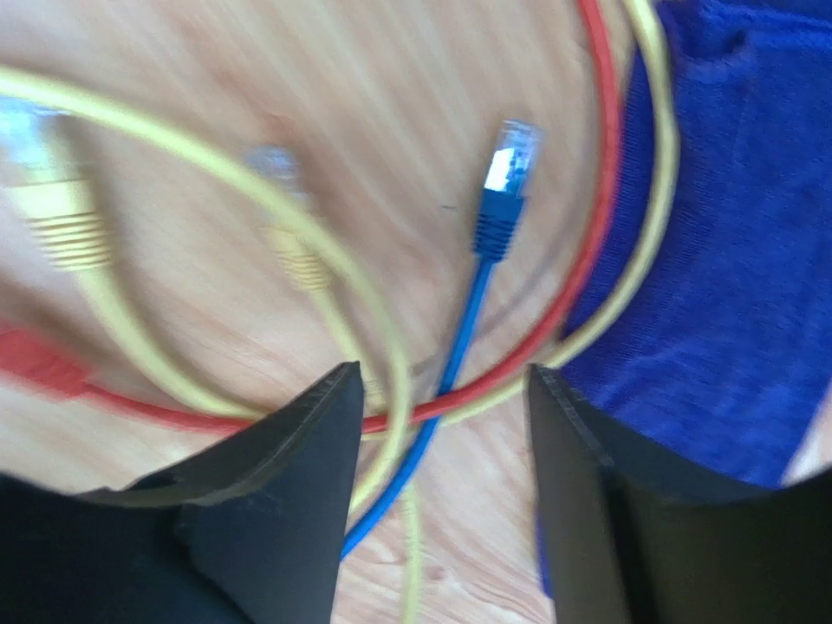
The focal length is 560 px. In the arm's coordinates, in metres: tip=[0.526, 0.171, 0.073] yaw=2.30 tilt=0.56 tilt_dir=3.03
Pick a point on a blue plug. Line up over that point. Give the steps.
Blue plug: pixel (499, 196)
Where the gripper would land: (389, 304)
Error right in the image ≈ 0.038 m
Error up in the image ≈ 0.032 m
Image right, in the arm's axes = (cos(yaw), sin(yaw)) = (cos(2.30), sin(2.30)) = (-0.666, 0.746)
Image up, in the arm's axes = (-sin(yaw), cos(yaw)) = (-0.746, -0.666)
Move = error right × image right + error up × image up = 0.038 × (-0.666, 0.746) + 0.032 × (-0.746, -0.666) = (-0.049, 0.007) m
New position = tip + move = (0.526, 0.171) + (-0.049, 0.007) = (0.477, 0.178) m
Length of the move = √((-0.049)² + 0.007²) = 0.049 m
Lined up before moving (within 0.02 m)? 0.049 ≥ 0.02, so no
